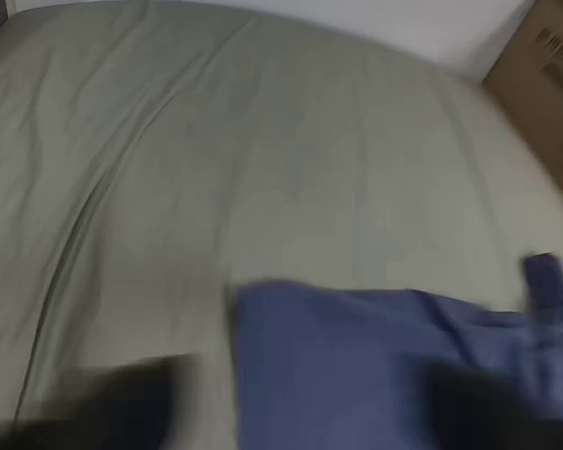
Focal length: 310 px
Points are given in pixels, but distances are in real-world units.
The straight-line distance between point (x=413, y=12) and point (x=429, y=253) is twenty-nine inches.
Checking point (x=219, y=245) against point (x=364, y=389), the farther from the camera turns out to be point (x=219, y=245).
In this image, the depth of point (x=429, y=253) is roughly eleven inches.
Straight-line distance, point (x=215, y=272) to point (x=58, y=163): eight inches.
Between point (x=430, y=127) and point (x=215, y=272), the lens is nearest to point (x=215, y=272).
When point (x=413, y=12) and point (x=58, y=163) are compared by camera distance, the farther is point (x=413, y=12).
